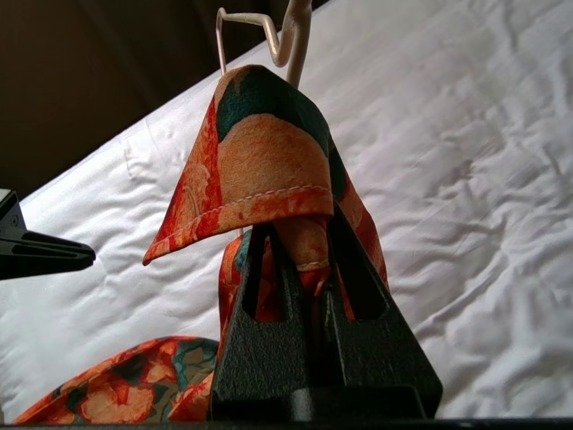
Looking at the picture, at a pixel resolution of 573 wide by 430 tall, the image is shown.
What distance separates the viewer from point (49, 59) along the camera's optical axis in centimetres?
137.2

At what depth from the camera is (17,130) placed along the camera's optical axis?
4.931 ft

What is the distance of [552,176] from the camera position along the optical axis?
527mm

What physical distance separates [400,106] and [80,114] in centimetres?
144.5

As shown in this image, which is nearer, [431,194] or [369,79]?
[431,194]

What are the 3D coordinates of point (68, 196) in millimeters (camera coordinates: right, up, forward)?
(-370, 31, 635)

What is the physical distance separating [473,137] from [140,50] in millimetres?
1363

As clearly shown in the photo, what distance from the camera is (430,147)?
0.581 metres

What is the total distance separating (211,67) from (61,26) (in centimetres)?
60.0

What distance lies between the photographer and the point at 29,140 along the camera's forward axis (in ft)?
5.085

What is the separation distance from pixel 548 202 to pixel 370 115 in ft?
0.900

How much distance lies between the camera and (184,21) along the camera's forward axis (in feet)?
4.875

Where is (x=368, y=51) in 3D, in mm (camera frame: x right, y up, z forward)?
(143, 288, 686)

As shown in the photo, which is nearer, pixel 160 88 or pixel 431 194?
pixel 431 194

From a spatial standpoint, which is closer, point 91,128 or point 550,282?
point 550,282

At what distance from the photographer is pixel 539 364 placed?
42.4 centimetres

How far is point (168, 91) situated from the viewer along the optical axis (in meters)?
1.688
